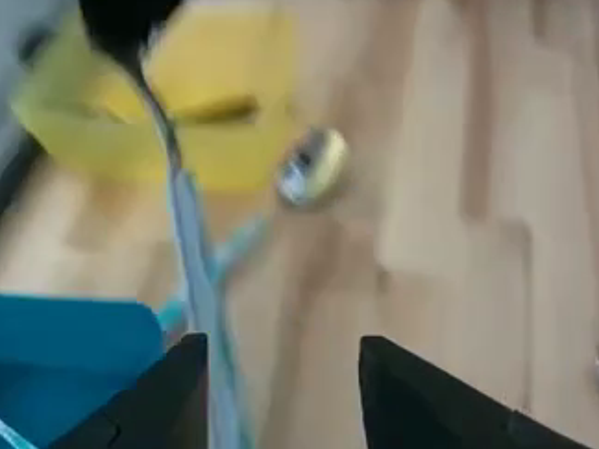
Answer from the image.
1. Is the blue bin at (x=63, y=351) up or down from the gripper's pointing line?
It's down in the gripper's frame.
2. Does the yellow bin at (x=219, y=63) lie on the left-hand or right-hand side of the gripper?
Confirmed: left.
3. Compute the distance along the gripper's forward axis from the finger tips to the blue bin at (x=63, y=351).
Around 0.212 metres to go.
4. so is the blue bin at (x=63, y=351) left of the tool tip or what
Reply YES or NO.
YES
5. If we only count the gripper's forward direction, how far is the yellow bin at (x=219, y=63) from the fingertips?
Looks like 0.405 metres.
